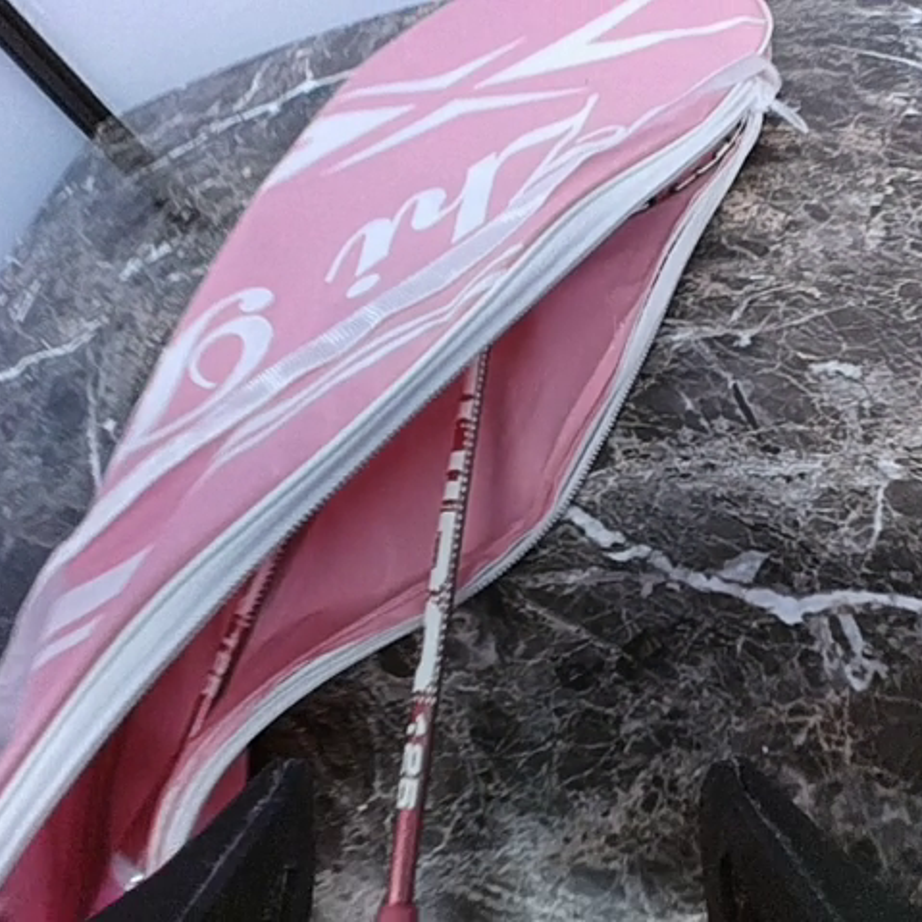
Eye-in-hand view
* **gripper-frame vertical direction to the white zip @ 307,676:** down
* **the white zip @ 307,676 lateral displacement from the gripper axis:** left 5.9 cm
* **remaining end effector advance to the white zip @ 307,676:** 7.5 cm
